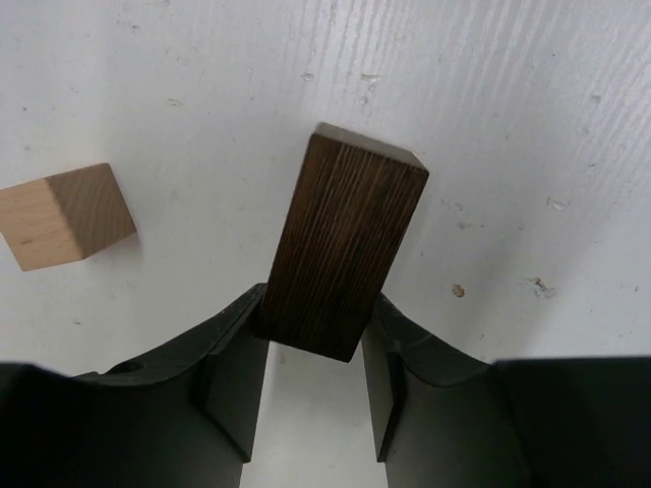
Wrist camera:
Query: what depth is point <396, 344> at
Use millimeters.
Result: Approximately 88 mm.
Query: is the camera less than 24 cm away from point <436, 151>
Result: Yes.
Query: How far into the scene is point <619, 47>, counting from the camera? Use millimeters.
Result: About 107 mm.
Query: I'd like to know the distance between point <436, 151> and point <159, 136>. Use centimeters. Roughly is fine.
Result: Best guess: 10 cm.
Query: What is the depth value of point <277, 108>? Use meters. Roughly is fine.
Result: Roughly 0.13 m from the viewpoint.
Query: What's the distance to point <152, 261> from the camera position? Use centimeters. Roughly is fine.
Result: Its depth is about 17 cm.
